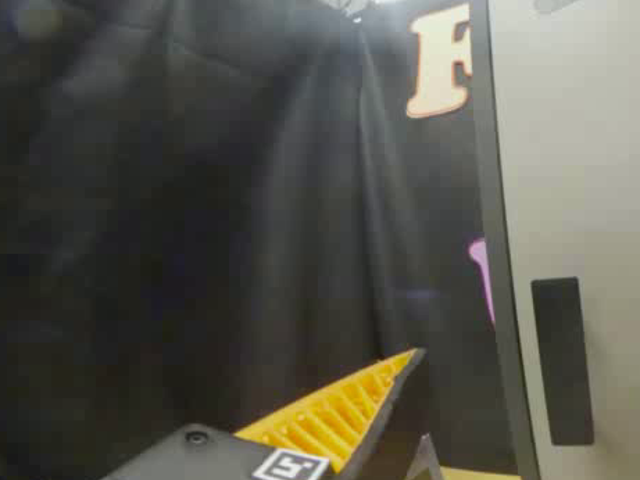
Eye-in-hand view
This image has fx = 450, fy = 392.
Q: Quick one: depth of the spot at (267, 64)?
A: Roughly 85.4 cm
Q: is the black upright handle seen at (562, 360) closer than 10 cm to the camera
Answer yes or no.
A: No
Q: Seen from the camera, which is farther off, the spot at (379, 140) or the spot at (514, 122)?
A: The spot at (379, 140)
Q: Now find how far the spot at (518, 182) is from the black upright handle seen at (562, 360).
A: Roughly 13.5 cm
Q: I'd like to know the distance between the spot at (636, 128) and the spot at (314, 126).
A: Roughly 79.2 cm
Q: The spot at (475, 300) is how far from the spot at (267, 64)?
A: Roughly 67.2 cm
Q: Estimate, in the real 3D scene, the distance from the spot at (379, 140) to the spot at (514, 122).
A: Roughly 75.7 cm
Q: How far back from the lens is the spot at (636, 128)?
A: Roughly 21.1 cm
